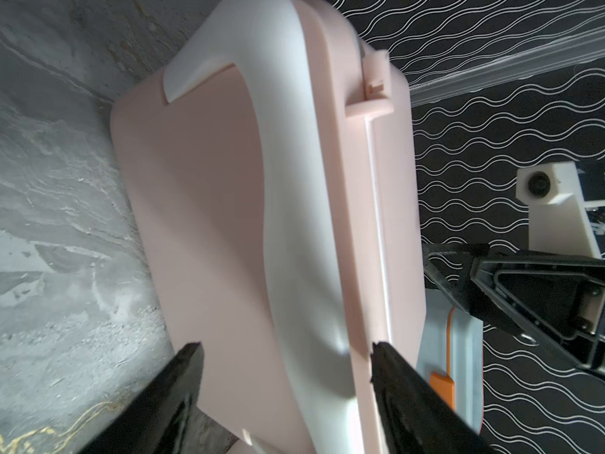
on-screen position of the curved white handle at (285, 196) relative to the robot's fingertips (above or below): above
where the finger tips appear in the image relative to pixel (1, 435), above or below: above
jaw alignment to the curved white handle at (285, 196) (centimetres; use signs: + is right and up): (-0.2, 5.5)
